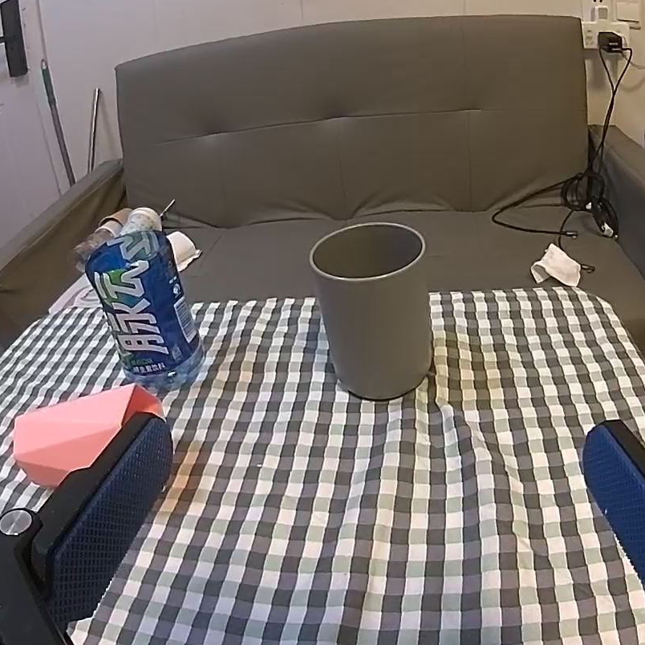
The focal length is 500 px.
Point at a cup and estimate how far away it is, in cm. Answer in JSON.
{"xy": [371, 311], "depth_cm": 28.9}
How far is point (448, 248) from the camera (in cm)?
96.1
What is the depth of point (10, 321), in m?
0.776
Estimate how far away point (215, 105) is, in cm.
109.2
